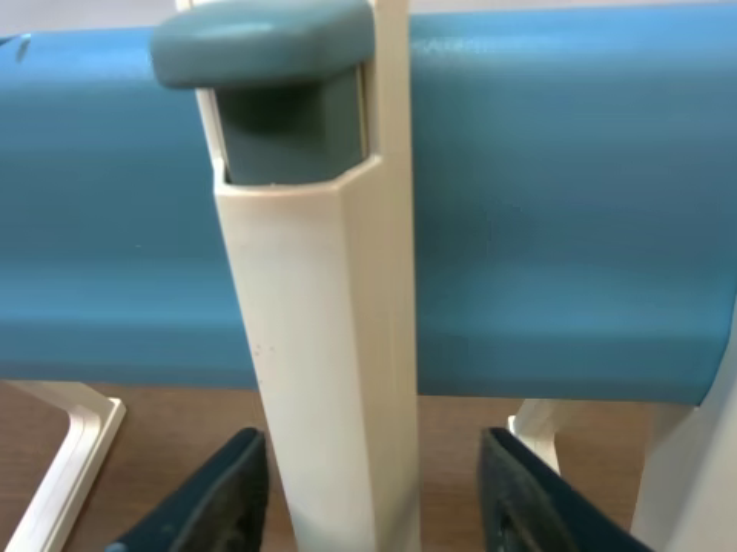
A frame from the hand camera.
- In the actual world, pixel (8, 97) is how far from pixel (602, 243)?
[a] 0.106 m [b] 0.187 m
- a
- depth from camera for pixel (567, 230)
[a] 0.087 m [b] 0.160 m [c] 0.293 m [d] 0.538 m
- a
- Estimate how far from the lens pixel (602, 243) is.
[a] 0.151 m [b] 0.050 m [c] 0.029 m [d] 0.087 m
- d
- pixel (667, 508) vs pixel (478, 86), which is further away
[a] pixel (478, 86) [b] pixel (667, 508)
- b
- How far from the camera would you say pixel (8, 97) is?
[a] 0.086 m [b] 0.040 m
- a
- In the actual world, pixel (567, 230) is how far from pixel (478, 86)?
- 0.029 m
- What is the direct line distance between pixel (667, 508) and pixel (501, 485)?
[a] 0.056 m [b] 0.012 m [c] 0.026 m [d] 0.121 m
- a
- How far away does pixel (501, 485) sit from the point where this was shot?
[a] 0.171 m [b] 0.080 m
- b
